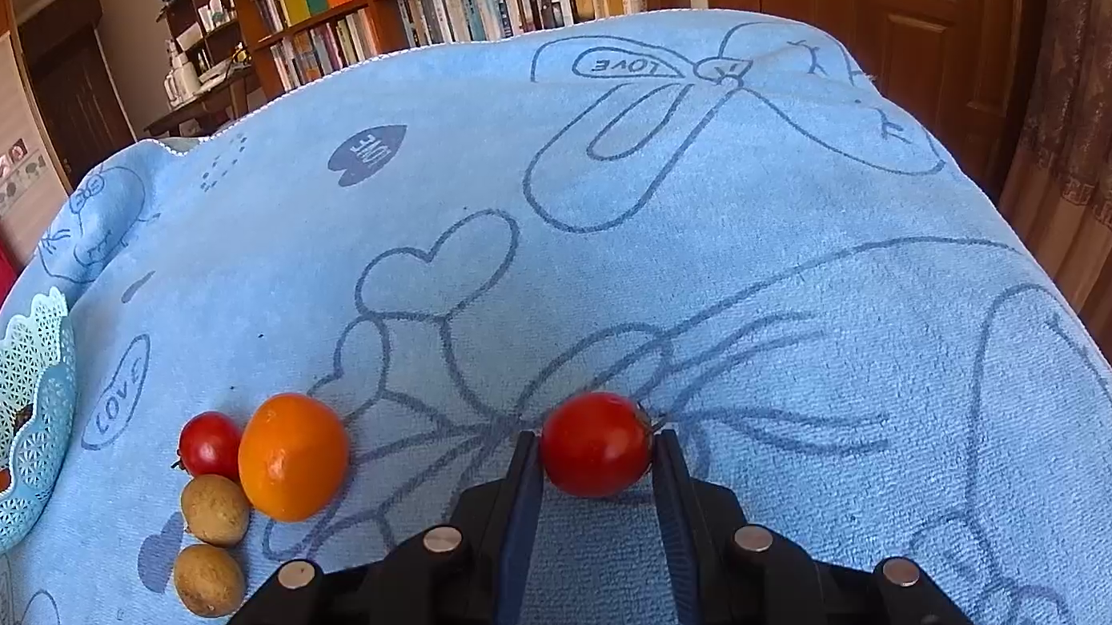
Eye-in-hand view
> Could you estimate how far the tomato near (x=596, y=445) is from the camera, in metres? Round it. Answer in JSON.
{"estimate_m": 0.11}
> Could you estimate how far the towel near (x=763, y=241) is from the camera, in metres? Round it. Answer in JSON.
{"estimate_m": 0.19}
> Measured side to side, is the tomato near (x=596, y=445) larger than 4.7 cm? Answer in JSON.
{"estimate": false}
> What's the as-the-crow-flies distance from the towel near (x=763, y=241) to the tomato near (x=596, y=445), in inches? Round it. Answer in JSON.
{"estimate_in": 5}
